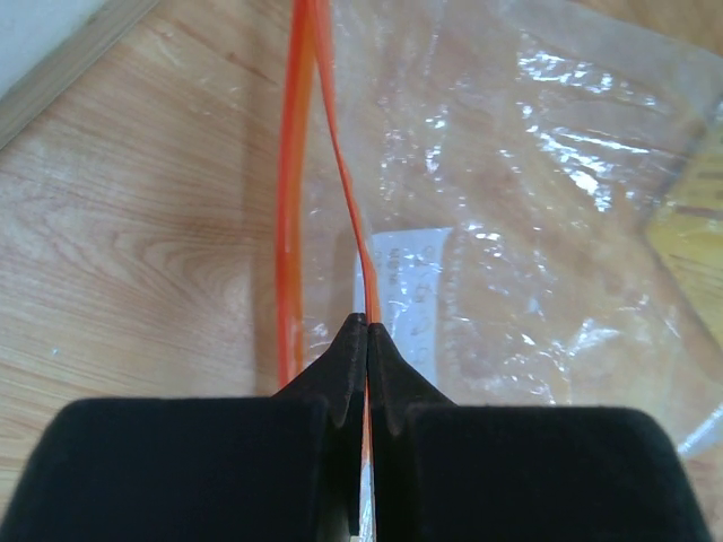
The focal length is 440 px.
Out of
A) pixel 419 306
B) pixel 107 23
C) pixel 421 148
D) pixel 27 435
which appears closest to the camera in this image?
pixel 107 23

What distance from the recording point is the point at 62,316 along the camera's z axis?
165 mm

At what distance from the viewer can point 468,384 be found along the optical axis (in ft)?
0.90

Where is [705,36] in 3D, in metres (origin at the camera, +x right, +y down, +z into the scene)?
(0.220, -0.156, 0.286)

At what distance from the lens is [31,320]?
0.16m

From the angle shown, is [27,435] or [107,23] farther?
[27,435]

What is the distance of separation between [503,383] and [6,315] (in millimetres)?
261

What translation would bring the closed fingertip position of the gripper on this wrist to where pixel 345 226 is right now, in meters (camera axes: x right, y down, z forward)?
(-0.010, -0.041, 0.058)

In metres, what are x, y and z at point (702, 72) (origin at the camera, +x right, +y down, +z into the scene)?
(0.225, -0.136, 0.294)

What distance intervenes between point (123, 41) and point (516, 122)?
0.18m

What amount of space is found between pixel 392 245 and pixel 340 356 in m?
0.12

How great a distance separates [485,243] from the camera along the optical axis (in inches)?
9.80

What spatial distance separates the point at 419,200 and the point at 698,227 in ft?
0.74

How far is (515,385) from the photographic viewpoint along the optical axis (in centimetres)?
29.4

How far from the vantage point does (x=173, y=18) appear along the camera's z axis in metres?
0.16

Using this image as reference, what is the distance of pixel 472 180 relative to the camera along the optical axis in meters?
0.23

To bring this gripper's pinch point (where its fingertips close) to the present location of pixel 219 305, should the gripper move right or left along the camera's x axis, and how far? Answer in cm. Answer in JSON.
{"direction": "left", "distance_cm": 6.4}

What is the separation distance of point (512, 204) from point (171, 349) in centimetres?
19.1

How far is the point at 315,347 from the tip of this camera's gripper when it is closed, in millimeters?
75

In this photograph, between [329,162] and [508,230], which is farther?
[508,230]

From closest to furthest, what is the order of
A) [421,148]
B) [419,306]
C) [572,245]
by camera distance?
[421,148] < [419,306] < [572,245]

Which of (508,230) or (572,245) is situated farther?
(572,245)

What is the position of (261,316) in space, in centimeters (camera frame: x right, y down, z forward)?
(-4.9, 1.9, 20.1)

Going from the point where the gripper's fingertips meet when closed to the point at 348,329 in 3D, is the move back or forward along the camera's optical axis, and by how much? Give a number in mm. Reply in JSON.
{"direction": "back", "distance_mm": 18}

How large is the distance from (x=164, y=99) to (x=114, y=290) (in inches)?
2.96

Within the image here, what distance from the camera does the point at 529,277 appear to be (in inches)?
10.71

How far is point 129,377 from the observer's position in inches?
7.15
